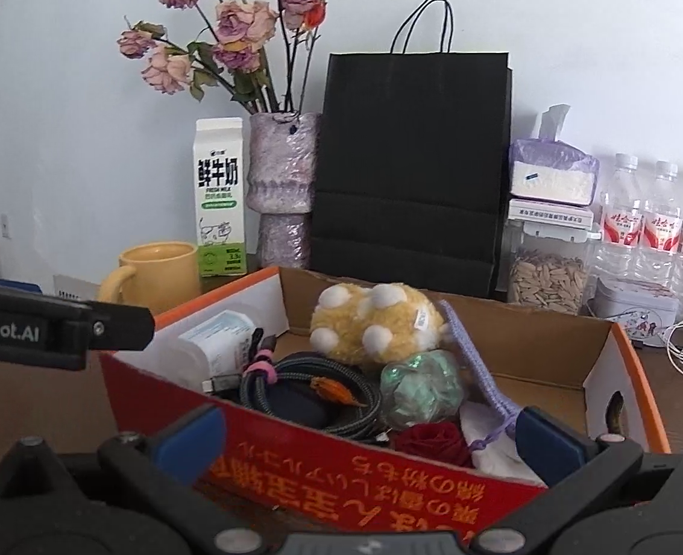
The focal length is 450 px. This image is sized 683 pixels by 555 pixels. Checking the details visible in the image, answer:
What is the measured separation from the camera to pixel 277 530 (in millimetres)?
210

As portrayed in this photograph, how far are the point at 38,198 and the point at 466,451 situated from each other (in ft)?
4.630

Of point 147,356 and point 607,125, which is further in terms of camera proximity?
point 607,125

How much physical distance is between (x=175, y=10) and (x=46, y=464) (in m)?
0.981

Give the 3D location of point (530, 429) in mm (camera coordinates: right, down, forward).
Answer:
(52, 42, 111)

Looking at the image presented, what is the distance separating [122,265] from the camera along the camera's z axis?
0.451 meters

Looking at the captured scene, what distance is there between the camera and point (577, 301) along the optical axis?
0.493 metres

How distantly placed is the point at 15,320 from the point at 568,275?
53.0cm

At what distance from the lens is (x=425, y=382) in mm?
283

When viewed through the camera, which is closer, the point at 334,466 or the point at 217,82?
the point at 334,466

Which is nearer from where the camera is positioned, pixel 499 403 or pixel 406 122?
pixel 499 403

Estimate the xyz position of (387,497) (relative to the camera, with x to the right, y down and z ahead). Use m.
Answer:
(0.020, 0.099, 0.185)

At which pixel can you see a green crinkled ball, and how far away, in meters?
(419, 385), 0.281 meters

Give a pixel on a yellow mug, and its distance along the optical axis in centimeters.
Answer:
(157,276), 45.1 centimeters

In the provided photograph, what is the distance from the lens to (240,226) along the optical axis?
644mm

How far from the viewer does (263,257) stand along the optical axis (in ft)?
2.257

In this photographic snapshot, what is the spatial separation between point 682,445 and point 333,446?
288 mm

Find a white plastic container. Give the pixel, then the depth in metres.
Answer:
(217, 345), 0.294 metres

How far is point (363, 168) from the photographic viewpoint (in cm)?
58.5

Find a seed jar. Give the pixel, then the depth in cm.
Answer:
(549, 273), 49.7 cm

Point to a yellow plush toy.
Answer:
[374, 321]

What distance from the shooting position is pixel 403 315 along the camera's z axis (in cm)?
28.5

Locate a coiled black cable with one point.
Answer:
[311,393]
